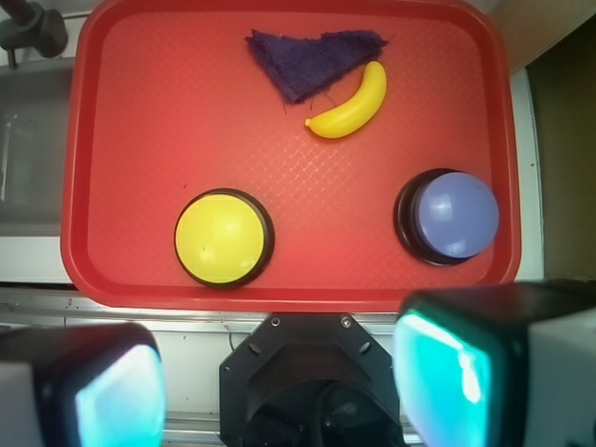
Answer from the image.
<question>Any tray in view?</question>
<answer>yes</answer>
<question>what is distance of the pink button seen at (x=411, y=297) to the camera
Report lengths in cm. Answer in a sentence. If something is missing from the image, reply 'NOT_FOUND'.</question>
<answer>NOT_FOUND</answer>
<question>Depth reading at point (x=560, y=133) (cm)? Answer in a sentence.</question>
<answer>Point (x=560, y=133) has a depth from the camera of 28.3 cm.</answer>
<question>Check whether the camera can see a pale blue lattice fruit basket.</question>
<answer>no</answer>
